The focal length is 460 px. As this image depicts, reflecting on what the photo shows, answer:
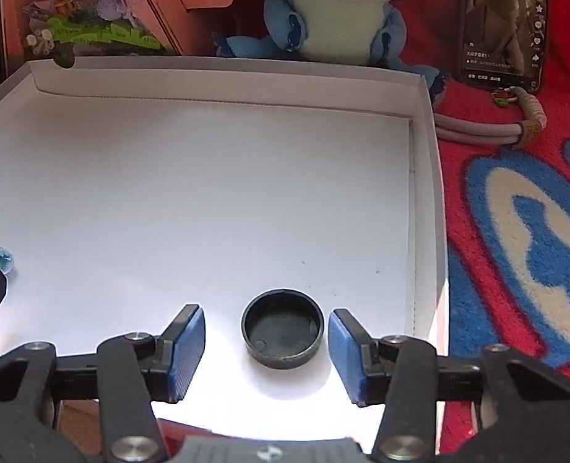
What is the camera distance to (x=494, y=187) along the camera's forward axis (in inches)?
9.74

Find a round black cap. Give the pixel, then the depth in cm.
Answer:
(283, 329), 18.9 cm

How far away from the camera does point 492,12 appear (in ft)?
0.988

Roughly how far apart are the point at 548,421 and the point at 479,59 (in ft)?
1.073

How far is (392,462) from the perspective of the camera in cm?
5.8

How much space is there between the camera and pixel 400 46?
11.09 inches

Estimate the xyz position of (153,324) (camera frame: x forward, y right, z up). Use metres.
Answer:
(0.197, -0.058, -0.042)

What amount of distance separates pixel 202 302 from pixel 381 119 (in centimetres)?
16.5

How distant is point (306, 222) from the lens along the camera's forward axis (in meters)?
0.234

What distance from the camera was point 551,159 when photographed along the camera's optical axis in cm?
26.7

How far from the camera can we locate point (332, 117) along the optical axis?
0.943ft

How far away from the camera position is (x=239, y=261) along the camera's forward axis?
0.718 ft

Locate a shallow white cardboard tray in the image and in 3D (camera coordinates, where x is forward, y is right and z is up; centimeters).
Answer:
(424, 206), at (21.7, 6.8, 1.2)

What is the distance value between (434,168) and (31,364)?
19.4 cm

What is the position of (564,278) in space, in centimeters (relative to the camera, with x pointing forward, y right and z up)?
(20.4, 14.2, -2.6)

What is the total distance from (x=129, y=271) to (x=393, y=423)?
0.175 metres

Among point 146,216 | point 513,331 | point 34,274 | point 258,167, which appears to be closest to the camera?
point 513,331

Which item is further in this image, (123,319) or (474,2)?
(474,2)

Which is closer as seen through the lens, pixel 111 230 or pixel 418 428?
pixel 418 428
